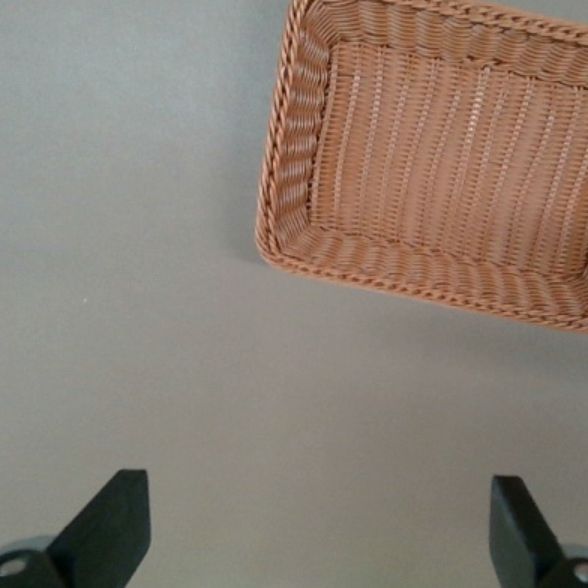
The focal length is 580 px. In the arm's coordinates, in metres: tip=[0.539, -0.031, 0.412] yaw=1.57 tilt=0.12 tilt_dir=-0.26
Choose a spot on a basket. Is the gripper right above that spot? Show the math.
Basket: pixel (477, 156)
Where the gripper would land: (357, 276)
Error right in the image: about 0.112 m
Error up in the image: about 0.103 m
Image right, in the arm's axes = (cos(yaw), sin(yaw)) = (cos(1.57), sin(1.57)) = (0.001, 1.000)
Image up, in the arm's axes = (-sin(yaw), cos(yaw)) = (-1.000, 0.001)
Move = error right * image right + error up * image up = 0.112 * (0.001, 1.000) + 0.103 * (-1.000, 0.001) = (-0.103, 0.112) m
New position = tip + move = (0.539, -0.031) + (-0.103, 0.112) = (0.436, 0.081) m
Distance to move = sqrt((-0.103)^2 + 0.112^2) = 0.152 m
Lined up (within 0.02 m)? 0.152 >= 0.02, so no
